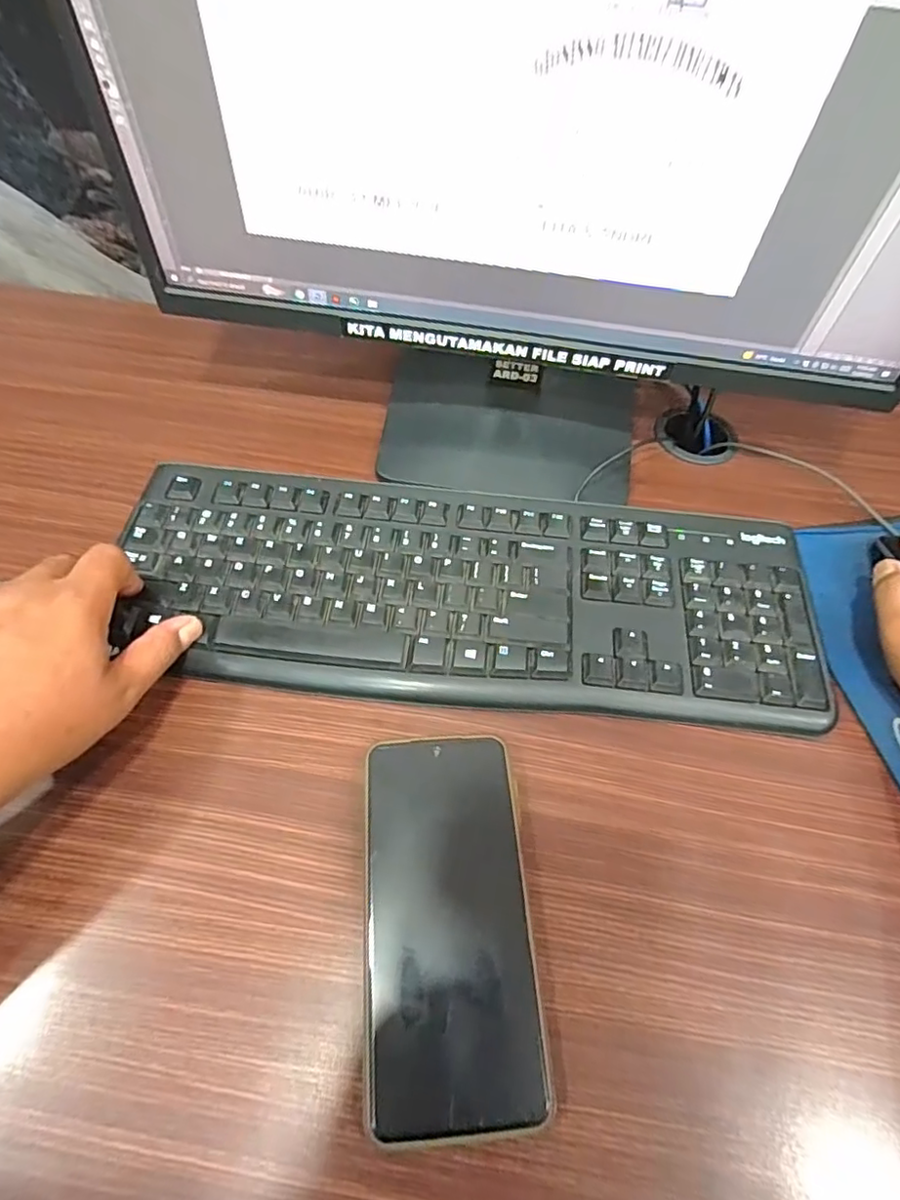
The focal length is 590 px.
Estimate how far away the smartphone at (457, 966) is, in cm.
28.1
